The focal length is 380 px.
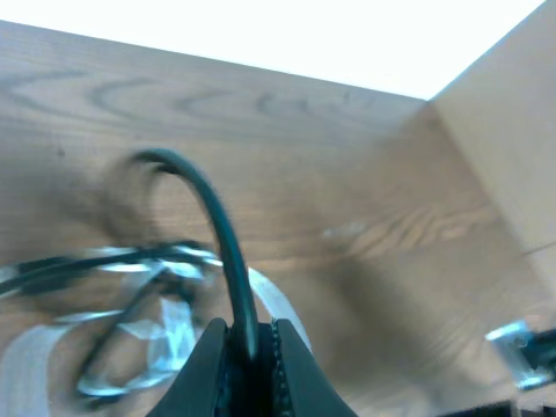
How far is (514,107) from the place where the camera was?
0.817 metres

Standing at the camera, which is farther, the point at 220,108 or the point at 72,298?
the point at 220,108

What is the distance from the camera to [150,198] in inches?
15.25

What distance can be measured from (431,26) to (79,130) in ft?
2.047

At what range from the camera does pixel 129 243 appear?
13.84 inches

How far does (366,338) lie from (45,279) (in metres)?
0.353

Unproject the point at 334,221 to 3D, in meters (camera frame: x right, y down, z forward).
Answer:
(0.077, 0.018, 0.531)

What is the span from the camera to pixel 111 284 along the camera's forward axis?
32.3 cm

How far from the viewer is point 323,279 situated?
467 millimetres

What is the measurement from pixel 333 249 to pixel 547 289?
0.562 metres

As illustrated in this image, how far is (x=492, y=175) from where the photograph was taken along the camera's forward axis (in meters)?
0.862

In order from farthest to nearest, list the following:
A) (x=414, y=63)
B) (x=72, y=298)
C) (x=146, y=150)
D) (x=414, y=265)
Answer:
(x=414, y=63) → (x=414, y=265) → (x=146, y=150) → (x=72, y=298)

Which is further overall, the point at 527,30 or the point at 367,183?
the point at 527,30

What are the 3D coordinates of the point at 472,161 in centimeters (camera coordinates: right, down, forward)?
(44.5, -10.8, 89.3)

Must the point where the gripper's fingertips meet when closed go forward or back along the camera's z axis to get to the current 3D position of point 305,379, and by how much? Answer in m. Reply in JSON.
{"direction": "back", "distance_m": 0.033}

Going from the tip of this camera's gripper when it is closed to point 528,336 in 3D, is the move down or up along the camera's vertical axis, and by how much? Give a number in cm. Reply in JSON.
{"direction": "down", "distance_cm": 5.3}

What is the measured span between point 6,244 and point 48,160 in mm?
94

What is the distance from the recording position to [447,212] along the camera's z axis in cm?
72.4

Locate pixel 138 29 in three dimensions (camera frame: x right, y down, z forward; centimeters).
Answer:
(-18.2, -23.3, 47.5)

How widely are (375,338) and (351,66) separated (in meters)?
0.491

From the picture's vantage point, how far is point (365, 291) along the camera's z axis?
497 millimetres

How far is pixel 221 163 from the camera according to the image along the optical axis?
1.537 ft

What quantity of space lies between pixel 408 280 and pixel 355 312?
0.428 feet

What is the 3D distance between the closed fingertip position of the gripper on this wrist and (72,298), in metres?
0.267

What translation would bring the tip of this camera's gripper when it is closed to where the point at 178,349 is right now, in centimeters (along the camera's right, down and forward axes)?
(-8.0, 9.0, 22.9)

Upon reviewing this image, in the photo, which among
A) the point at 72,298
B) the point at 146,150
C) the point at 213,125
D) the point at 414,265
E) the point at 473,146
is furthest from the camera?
the point at 473,146

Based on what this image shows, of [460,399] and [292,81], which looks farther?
[292,81]
